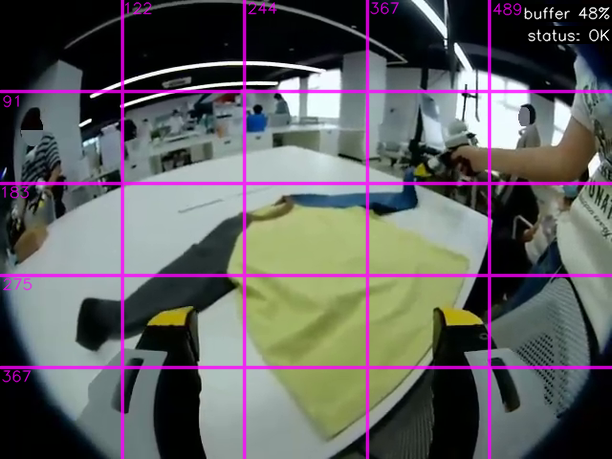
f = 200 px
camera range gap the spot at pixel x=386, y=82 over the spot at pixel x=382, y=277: 3657 millimetres
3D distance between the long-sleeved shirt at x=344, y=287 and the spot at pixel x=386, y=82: 5485 millimetres
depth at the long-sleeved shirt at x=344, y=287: 266 millimetres
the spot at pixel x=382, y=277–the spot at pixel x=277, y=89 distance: 7277 millimetres
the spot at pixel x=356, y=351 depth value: 187 millimetres
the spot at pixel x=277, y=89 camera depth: 5688 millimetres
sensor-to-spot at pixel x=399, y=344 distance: 190 millimetres
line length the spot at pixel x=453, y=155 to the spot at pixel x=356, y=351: 451 millimetres
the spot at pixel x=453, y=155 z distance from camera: 373 millimetres
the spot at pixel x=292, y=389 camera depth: 149 millimetres
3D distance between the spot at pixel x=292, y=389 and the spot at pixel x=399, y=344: 128 millimetres
